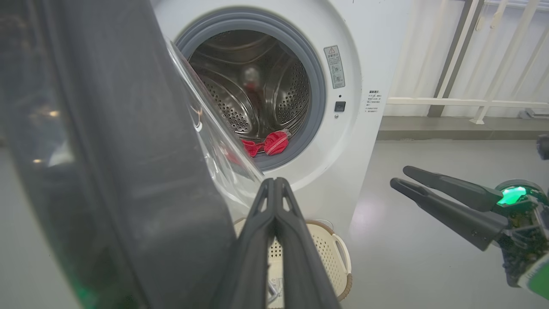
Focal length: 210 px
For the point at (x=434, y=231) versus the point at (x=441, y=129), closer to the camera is the point at (x=434, y=231).
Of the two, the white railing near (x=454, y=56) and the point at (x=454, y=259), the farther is the white railing near (x=454, y=56).
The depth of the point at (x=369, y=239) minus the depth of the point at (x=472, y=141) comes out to -53 cm.
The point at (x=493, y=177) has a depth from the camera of 108 cm.
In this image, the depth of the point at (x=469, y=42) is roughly 116 cm.
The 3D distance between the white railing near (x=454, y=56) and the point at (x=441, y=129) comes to 44 cm.
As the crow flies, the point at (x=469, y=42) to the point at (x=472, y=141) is 60 cm.
